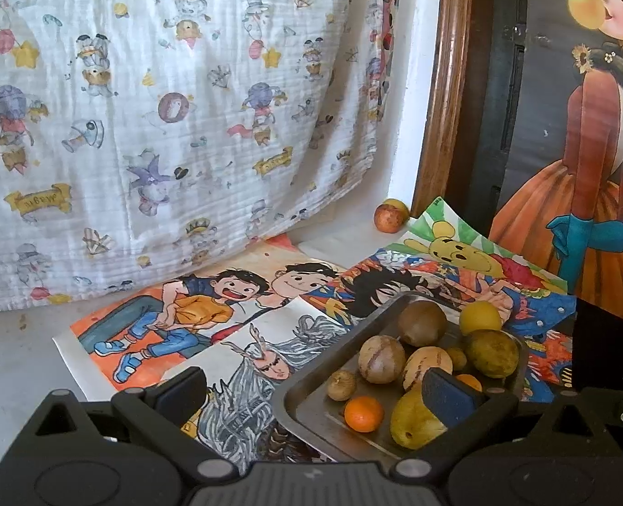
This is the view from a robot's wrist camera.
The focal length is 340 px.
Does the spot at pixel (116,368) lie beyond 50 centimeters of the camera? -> nope
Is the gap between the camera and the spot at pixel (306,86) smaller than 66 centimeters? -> yep
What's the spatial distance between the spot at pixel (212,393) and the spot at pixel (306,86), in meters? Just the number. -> 0.418
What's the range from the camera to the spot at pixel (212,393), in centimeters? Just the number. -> 27.7
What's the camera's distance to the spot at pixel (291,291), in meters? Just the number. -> 0.474
